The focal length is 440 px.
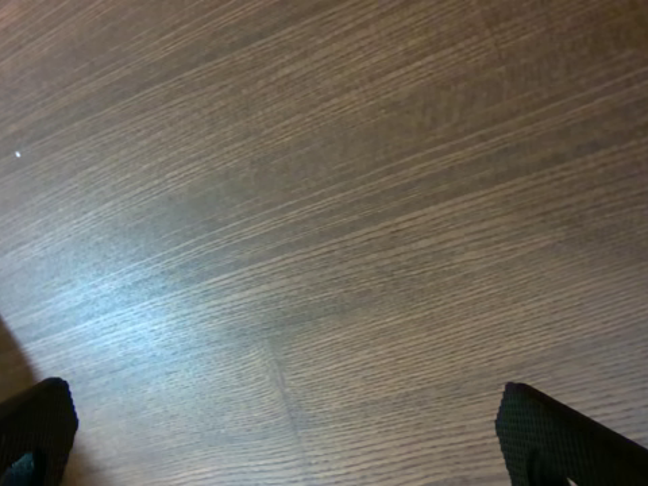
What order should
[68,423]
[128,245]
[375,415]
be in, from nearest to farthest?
[68,423] < [375,415] < [128,245]

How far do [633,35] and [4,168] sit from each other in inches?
14.93

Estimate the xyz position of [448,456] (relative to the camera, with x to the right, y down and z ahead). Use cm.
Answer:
(6.5, 11.3, 23.6)

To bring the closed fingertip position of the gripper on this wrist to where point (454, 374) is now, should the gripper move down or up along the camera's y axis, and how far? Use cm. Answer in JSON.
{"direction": "down", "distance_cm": 3.4}

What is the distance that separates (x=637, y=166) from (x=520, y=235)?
0.059 m

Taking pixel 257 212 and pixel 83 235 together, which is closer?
pixel 257 212

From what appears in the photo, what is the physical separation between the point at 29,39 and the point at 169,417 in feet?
0.892

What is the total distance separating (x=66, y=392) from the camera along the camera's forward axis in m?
0.089

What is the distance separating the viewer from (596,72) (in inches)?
8.52

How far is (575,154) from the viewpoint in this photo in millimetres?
219

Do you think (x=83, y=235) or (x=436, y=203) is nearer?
(x=436, y=203)

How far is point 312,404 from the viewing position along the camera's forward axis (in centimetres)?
25.1

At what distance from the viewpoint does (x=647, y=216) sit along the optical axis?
0.214m

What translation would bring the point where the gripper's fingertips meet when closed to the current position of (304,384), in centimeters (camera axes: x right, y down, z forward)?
(-0.3, 4.6, 15.7)

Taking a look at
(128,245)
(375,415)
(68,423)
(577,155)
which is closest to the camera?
(68,423)

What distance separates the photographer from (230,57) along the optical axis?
0.830 ft

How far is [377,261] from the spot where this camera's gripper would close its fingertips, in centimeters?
15.2

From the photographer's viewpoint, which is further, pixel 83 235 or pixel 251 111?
pixel 83 235

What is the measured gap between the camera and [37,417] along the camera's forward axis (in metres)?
0.077

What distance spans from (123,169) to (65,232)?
0.205 feet

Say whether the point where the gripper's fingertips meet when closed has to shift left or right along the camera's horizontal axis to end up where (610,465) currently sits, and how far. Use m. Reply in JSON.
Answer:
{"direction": "right", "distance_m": 0.050}

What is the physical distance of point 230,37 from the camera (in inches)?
9.94

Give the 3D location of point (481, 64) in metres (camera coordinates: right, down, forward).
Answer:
(0.079, -0.090, 0.226)

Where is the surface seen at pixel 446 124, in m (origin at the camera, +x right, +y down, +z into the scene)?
(0.062, -0.061, 0.231)

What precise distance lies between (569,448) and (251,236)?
201 millimetres

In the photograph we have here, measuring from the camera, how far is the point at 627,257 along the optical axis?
0.711 feet
